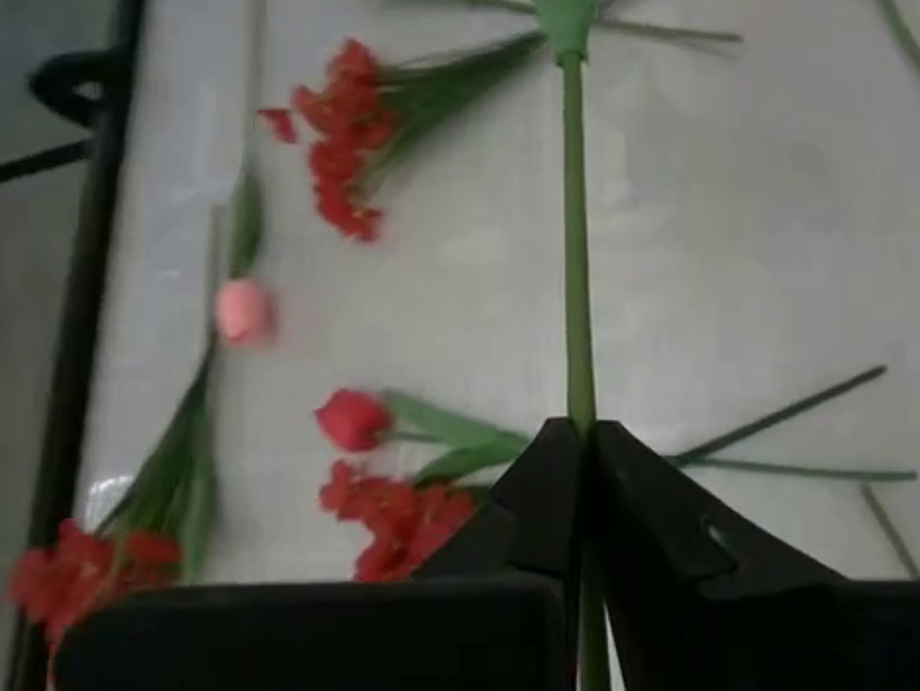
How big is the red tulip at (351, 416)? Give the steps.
Actual size ≈ 4.1 cm
Edge pixels: (331, 396), (377, 442)
Size in the image = √((377 - 331)² + (442 - 396)²) = 65 px
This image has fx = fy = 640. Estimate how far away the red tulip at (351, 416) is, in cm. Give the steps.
Depth = focal length × actual size / size in the image = 640 × 4.1 / 65 = 40.4 cm
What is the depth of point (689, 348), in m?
0.340
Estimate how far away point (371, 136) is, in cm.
42.3
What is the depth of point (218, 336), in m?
0.472
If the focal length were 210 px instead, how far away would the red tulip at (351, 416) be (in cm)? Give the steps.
Depth = focal length × actual size / size in the image = 210 × 4.1 / 65 = 13.2 cm
